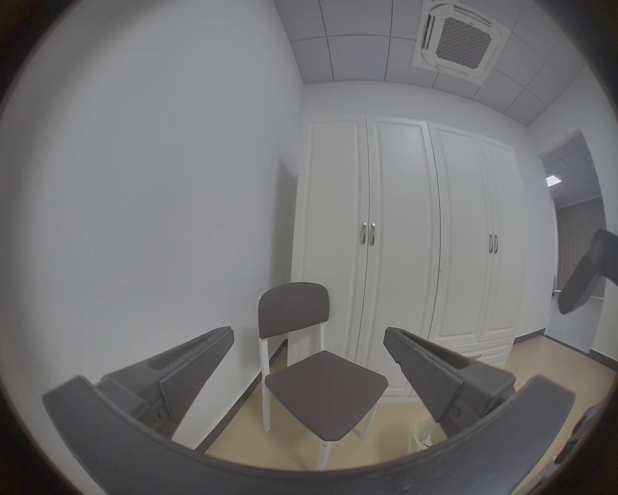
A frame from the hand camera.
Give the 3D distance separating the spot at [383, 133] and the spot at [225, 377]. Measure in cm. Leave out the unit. 156.4
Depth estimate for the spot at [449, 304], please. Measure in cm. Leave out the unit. 71.5
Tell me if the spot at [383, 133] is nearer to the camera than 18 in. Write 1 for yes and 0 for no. 0
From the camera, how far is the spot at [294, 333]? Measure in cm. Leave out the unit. 88.8
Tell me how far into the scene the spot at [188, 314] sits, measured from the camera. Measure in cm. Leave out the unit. 48.6
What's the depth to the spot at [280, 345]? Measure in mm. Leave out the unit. 1395
